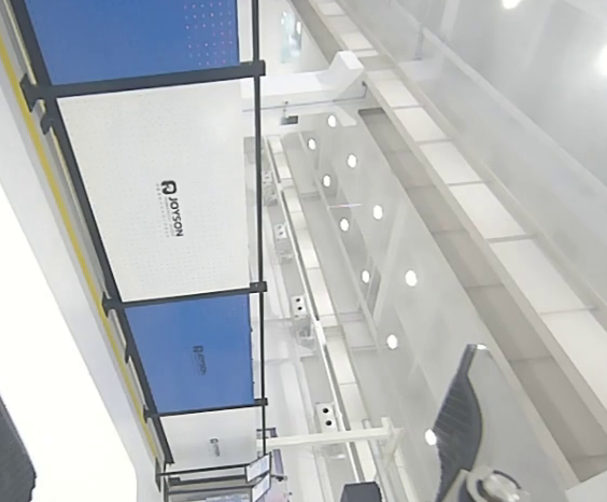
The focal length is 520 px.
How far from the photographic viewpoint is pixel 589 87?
442.7 cm

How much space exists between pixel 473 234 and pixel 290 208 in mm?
2694

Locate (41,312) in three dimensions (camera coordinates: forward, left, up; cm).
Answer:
(51.9, 30.5, -7.0)

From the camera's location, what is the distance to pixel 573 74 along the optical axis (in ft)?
14.98

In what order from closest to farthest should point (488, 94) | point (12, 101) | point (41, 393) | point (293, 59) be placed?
point (41, 393) → point (12, 101) → point (488, 94) → point (293, 59)

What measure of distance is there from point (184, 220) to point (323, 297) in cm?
440.5

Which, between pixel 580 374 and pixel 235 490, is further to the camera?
pixel 580 374

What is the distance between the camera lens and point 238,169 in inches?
93.67

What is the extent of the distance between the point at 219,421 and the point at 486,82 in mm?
4299

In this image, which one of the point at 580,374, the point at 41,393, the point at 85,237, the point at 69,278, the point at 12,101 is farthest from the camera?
the point at 580,374

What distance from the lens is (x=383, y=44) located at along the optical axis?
7067 mm

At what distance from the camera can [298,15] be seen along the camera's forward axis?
7730 millimetres

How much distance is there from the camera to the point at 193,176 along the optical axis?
7.664ft

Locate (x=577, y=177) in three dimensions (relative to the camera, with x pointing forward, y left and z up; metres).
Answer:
(4.612, -2.224, 0.572)

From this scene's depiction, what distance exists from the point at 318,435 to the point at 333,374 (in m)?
0.94

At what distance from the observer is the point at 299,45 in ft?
24.66

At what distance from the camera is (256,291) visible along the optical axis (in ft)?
9.21

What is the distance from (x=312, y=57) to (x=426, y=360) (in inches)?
178.98

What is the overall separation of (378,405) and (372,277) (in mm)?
1679

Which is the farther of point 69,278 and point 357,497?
point 357,497

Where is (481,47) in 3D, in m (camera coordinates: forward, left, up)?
(5.528, -1.703, 1.966)

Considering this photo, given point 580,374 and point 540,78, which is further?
point 540,78

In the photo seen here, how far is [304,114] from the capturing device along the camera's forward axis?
711.1 cm
